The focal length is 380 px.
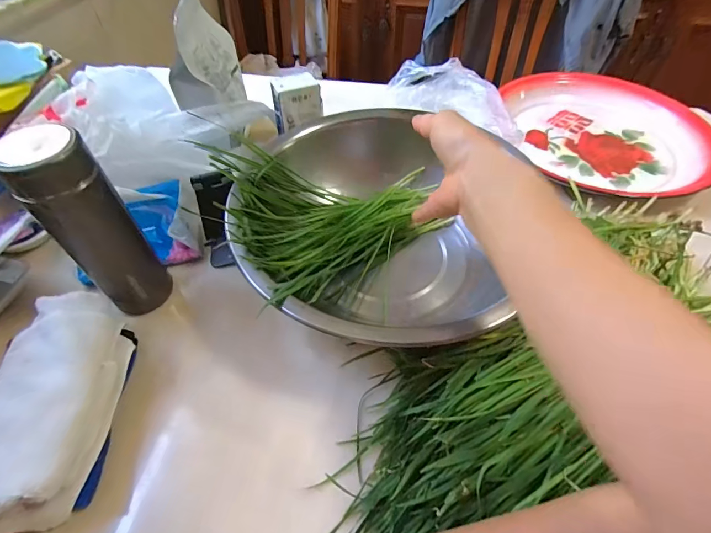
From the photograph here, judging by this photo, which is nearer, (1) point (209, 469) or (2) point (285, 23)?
(1) point (209, 469)

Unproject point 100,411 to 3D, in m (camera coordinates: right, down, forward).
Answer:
(-0.217, 0.123, 0.322)

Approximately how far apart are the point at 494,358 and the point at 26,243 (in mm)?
542

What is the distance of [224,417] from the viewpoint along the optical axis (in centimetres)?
35.7

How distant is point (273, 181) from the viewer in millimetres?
448

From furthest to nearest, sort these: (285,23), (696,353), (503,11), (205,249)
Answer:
(285,23)
(503,11)
(205,249)
(696,353)

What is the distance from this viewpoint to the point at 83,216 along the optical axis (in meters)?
0.331

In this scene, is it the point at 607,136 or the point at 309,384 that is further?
the point at 607,136

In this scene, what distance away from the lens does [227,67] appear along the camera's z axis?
561 millimetres

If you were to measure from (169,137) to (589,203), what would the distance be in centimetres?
51.8

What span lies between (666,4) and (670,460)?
1.466 metres

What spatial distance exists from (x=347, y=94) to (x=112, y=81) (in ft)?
1.161

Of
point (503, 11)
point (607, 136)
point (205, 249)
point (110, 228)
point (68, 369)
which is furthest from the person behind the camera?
point (503, 11)

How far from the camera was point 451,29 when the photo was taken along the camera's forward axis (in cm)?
106.4

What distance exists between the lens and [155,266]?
16.31 inches

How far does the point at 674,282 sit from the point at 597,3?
3.133ft

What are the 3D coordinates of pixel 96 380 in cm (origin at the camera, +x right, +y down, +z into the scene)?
(-22.4, 9.9, 32.6)

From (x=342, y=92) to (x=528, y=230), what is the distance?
0.533 metres

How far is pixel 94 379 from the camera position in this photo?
32.5 centimetres

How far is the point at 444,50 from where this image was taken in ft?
3.614

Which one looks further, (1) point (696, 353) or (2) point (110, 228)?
(2) point (110, 228)

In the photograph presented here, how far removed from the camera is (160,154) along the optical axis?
0.460m

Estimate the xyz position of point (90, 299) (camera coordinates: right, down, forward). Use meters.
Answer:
(-0.257, 0.032, 0.367)
